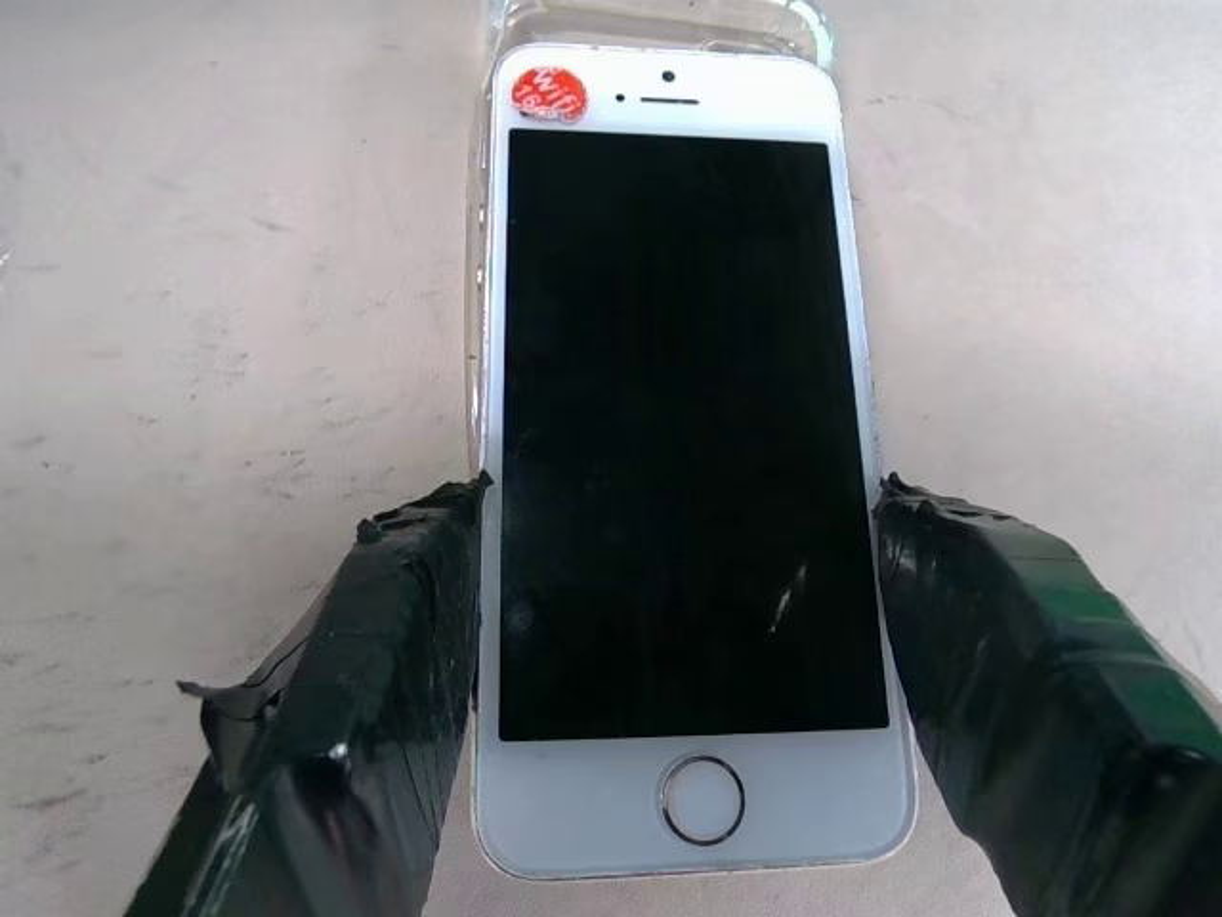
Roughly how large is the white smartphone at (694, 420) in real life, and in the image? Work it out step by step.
Real span ≈ 12.1 cm
Edges: (694, 52), (694, 870)
Span in pixels = 870 - 52 = 818 px
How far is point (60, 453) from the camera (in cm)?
10.2
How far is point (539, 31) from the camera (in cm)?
12.4
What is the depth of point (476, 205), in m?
0.118
